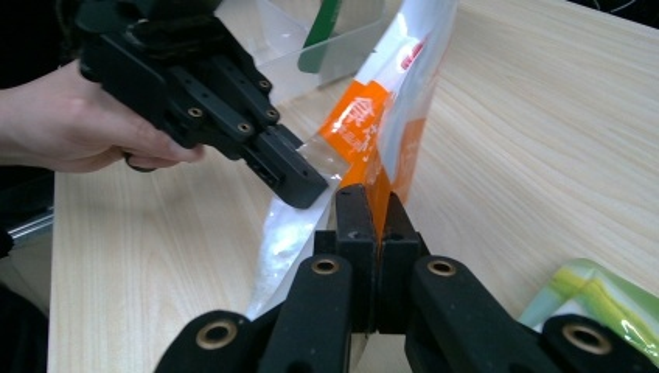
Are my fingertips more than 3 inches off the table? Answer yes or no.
yes
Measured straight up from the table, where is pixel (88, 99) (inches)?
4.4 inches
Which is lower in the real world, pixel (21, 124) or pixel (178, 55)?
pixel (21, 124)
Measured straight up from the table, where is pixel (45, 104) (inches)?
4.3 inches
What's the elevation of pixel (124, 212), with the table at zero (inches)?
0.0 inches
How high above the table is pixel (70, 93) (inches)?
4.4 inches
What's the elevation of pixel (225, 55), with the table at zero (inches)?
4.3 inches
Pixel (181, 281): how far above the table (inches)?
0.0 inches
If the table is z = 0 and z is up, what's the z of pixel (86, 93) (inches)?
4.4 inches
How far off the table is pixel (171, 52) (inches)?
5.0 inches
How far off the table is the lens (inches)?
7.8 inches
